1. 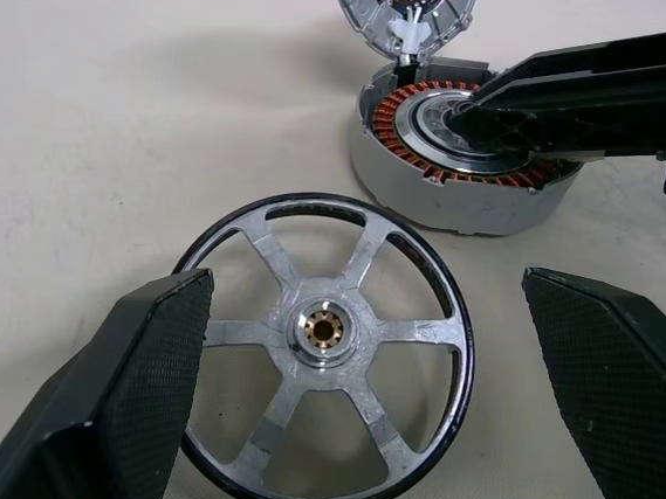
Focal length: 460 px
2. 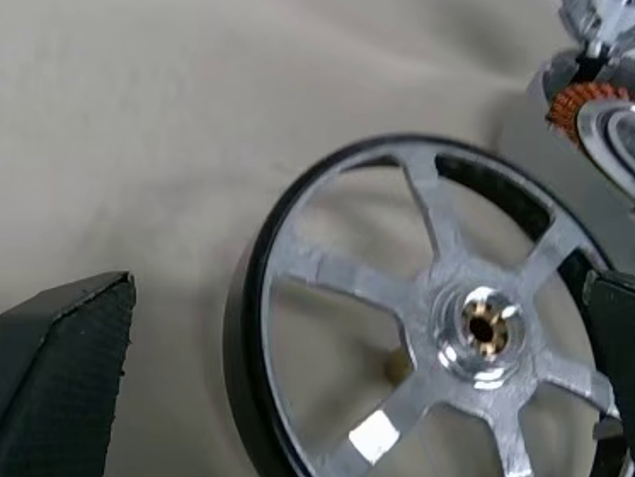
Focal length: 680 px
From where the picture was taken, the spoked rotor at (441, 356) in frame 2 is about 118 millimetres away.
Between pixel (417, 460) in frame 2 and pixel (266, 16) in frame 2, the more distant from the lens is pixel (266, 16) in frame 2.
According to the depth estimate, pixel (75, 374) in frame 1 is 61 millimetres from the camera.
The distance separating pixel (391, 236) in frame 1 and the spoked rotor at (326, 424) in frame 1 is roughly 57 millimetres.
